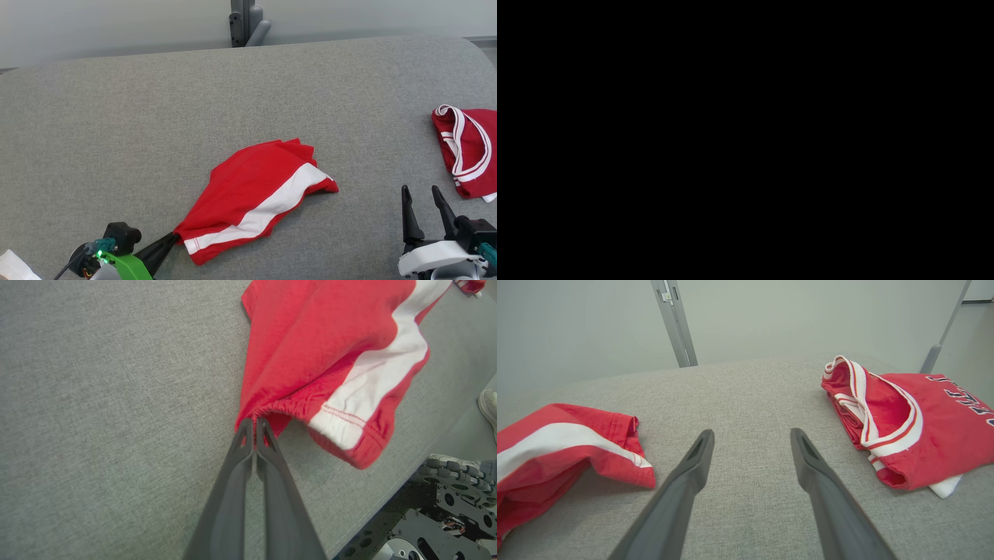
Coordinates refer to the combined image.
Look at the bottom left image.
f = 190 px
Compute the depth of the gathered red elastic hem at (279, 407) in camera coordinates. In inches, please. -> 3.8 inches
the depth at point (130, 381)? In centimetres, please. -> 12.5 centimetres
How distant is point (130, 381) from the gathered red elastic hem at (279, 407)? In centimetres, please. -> 10.0 centimetres
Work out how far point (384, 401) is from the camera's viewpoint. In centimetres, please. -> 9.7 centimetres
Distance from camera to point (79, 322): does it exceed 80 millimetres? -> Yes
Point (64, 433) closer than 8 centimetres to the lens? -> No
